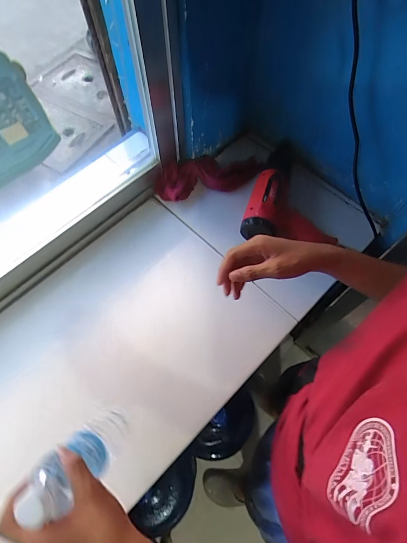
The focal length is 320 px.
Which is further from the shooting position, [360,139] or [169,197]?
[169,197]

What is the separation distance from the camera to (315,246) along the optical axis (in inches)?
16.41

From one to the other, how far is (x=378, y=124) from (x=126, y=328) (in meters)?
0.58

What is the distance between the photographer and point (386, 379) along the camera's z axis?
24.3 cm

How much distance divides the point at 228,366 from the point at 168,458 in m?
0.18

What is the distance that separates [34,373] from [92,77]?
247.8cm

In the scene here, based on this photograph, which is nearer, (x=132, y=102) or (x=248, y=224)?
(x=248, y=224)

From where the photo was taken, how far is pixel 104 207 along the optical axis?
2.113 ft

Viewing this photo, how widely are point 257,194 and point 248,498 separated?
64.5 centimetres

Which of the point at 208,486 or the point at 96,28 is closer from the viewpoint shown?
the point at 96,28

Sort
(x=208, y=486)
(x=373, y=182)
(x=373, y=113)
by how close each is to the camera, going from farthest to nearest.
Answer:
1. (x=208, y=486)
2. (x=373, y=182)
3. (x=373, y=113)

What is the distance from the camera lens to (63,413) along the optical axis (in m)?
0.56

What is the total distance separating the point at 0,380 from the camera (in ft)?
1.85

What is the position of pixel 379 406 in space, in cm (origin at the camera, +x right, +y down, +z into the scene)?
(13.0, 10.0, 23.8)

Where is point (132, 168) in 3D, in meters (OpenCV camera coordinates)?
(-0.164, -0.238, 0.742)

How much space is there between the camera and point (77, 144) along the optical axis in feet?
6.69

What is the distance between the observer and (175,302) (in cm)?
63.8

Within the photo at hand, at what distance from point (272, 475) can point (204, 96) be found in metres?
0.68

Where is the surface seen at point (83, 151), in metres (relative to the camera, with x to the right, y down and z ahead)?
(-0.757, -0.757, 2.024)

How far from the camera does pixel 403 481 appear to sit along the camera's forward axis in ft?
0.60

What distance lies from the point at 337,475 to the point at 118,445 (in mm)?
355

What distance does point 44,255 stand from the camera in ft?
1.99

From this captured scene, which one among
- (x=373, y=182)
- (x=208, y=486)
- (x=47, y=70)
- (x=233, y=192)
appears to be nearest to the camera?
(x=373, y=182)
